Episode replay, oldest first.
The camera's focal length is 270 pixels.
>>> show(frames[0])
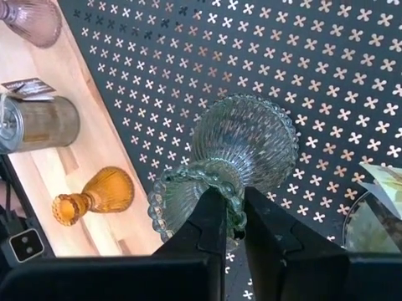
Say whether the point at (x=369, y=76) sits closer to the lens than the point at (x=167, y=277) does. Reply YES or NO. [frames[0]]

NO.

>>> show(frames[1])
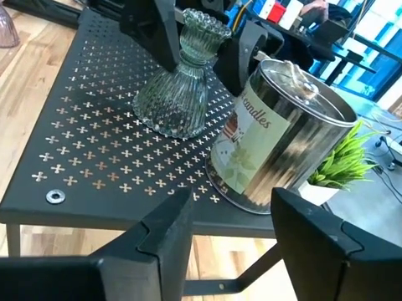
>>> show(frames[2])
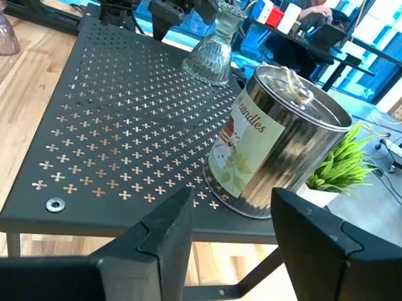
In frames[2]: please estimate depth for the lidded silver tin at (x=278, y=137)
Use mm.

164 millimeters.

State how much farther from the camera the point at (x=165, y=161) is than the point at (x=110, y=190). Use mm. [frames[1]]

40 millimeters.

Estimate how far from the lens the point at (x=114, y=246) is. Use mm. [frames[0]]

426 millimeters.

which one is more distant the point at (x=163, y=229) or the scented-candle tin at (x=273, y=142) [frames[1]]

The scented-candle tin at (x=273, y=142).

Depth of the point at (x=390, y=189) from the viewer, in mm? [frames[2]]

2635 millimeters.

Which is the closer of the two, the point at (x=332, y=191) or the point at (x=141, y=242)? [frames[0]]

The point at (x=332, y=191).

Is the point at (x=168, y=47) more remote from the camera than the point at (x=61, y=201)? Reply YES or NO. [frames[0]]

NO.

